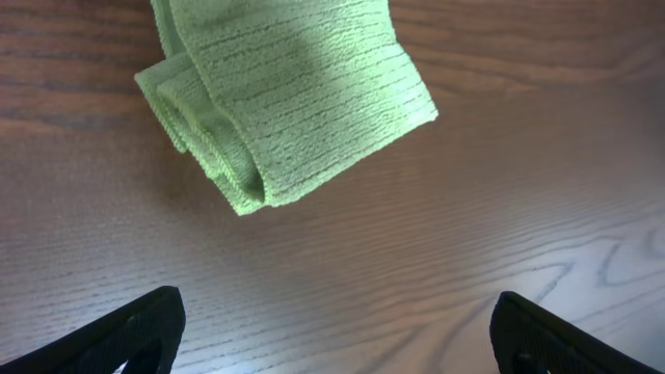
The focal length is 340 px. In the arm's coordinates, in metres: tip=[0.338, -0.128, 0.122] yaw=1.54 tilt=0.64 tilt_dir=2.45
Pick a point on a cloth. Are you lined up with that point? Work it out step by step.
Cloth: pixel (285, 89)
Spot straight below the gripper: (248, 246)
Error right in the image ≈ 0.011 m
Error up in the image ≈ 0.089 m
Image right, in the arm's axes = (cos(yaw), sin(yaw)) = (cos(1.54), sin(1.54)) = (0.031, 1.000)
Image up, in the arm's axes = (-sin(yaw), cos(yaw)) = (-1.000, 0.031)
Move = error right * image right + error up * image up = 0.011 * (0.031, 1.000) + 0.089 * (-1.000, 0.031) = (-0.089, 0.014) m
Goal = tip + move = (0.338, -0.128) + (-0.089, 0.014) = (0.249, -0.114) m
Distance to move = sqrt((-0.089)^2 + 0.014^2) = 0.090 m
Lined up (within 0.02 m)? 0.090 >= 0.02, so no
